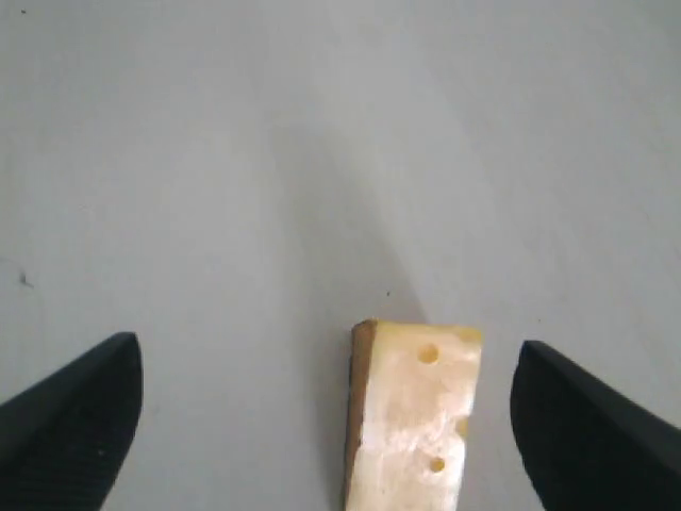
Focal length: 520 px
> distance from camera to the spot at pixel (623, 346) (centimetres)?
20.2cm
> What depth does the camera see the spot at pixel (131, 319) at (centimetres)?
18.9cm
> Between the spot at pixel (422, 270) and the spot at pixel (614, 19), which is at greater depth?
the spot at pixel (614, 19)
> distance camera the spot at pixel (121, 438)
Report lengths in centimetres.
10.7cm
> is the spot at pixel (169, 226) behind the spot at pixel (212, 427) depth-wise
yes
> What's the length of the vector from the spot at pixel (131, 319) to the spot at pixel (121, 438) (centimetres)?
8.8cm
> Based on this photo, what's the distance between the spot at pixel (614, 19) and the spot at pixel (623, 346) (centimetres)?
22.2cm
